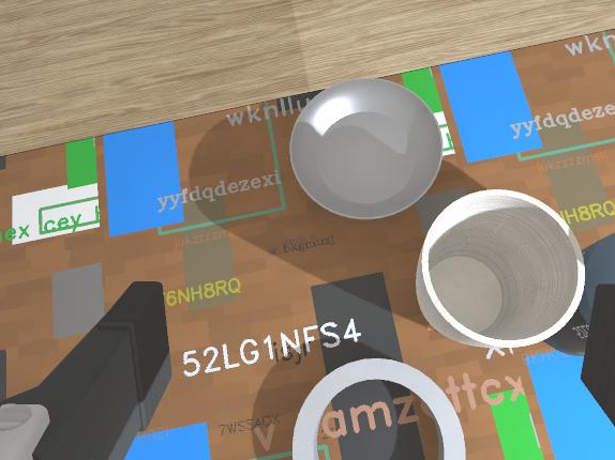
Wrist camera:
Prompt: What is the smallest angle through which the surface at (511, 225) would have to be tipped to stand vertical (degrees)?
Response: Roughly 3 degrees.

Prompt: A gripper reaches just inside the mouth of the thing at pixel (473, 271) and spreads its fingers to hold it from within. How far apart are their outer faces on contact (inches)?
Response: Roughly 2.7 inches.

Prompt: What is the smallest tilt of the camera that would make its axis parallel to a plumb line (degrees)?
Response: Roughly 16 degrees.

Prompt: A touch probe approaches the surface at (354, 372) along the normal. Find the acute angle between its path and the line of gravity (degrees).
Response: Roughly 0 degrees.

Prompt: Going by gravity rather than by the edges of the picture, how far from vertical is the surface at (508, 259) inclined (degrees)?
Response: Roughly 6 degrees.

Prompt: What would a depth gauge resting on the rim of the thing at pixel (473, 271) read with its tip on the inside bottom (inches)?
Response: Roughly 4.3 inches.

